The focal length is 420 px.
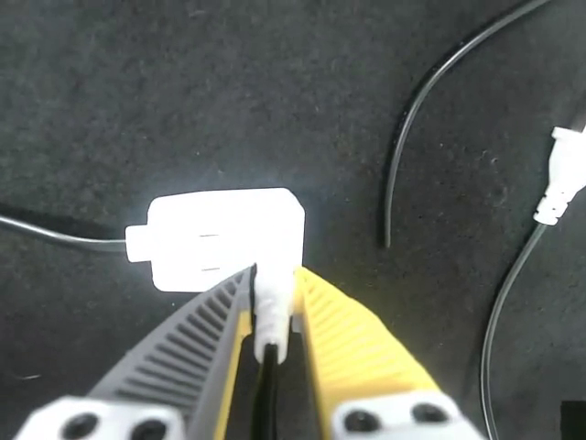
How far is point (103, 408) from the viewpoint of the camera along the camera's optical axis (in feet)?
0.24

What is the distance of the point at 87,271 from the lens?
14.1 cm

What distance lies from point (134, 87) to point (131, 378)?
3.12 inches

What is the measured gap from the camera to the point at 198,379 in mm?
85

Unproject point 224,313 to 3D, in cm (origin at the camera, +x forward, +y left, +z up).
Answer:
(10.6, 1.5, -2.5)

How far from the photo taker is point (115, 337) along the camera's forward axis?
15.2cm

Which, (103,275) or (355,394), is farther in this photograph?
(103,275)

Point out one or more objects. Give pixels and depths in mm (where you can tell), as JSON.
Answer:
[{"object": "black table", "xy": [184, 92]}, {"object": "black cable", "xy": [408, 120]}, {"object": "white two-prong plug", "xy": [273, 307], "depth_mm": 121}]

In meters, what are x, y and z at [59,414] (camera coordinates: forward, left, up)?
(0.071, 0.038, -0.034)

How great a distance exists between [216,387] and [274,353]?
0.094 ft

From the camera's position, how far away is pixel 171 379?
85 millimetres

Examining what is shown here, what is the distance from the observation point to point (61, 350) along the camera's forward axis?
0.502ft

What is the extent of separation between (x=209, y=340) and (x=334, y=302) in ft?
0.12

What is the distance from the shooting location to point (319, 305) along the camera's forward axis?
0.11m

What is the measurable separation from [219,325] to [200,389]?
0.068ft

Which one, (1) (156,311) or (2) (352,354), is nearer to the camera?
(2) (352,354)

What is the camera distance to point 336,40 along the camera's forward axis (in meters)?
0.12

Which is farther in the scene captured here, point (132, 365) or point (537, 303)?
point (537, 303)
